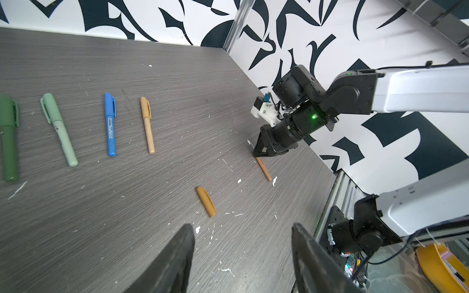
**Question:** Looking at a see-through print of this image from behind, is the blue pen at column 110, row 102 to the left or right of the orange-brown pen cap at column 204, row 196?
**Answer:** right

**Question:** In a top-to-bottom list of what's in the photo, would the orange-brown pen cap at column 204, row 196 be placed after the blue pen at column 110, row 102?
**Answer:** yes

**Question:** In a frame centered on the blue pen at column 110, row 102 with image x pointing right, is the x coordinate of the orange-brown pen cap at column 204, row 196 positive or negative?
**Answer:** positive

**Question:** If the camera turned away from the tan pen at column 144, row 102 by mistake, from which edge of the view would the tan pen at column 144, row 102 leave, left or right?
**Answer:** left

